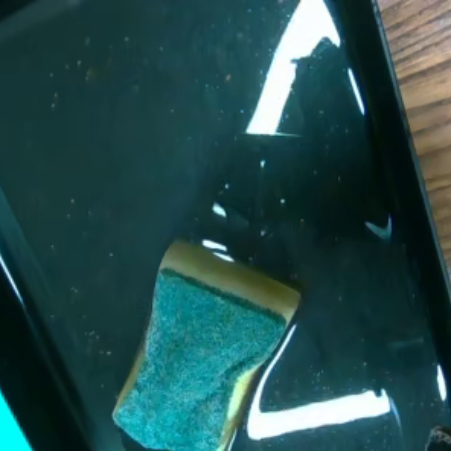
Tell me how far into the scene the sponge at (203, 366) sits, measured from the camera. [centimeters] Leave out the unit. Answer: 20.2
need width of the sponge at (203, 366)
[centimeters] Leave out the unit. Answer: 4.9
